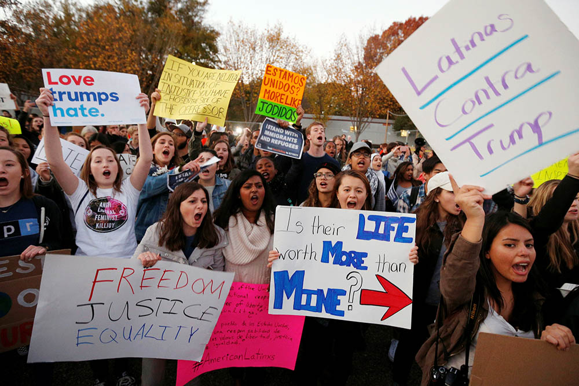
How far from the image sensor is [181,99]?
4902mm

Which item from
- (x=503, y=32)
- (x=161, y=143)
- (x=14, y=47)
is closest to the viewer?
(x=503, y=32)

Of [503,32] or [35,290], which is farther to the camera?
[35,290]

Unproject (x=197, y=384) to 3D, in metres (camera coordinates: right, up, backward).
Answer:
(-0.71, -1.48, -2.52)

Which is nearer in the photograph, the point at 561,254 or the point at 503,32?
the point at 503,32

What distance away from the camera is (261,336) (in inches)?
99.6

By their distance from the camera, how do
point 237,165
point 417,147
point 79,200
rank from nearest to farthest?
point 79,200, point 237,165, point 417,147

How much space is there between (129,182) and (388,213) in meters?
2.33

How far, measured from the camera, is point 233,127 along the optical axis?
21297 mm

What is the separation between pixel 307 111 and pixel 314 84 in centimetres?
453

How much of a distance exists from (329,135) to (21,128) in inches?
1183

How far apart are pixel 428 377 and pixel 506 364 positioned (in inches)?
17.7

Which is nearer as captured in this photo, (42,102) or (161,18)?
(42,102)

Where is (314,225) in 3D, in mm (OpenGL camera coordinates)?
(184, -237, -2387)

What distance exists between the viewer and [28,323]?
2412 millimetres

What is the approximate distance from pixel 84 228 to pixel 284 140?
2907 millimetres

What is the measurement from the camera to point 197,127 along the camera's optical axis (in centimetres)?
525

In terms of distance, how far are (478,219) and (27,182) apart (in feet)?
10.4

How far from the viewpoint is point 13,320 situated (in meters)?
2.35

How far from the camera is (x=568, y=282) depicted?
92.0 inches

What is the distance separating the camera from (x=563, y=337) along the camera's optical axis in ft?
4.91

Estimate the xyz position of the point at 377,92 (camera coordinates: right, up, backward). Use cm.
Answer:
(754, 866, -2811)

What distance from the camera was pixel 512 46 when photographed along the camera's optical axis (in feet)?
4.82
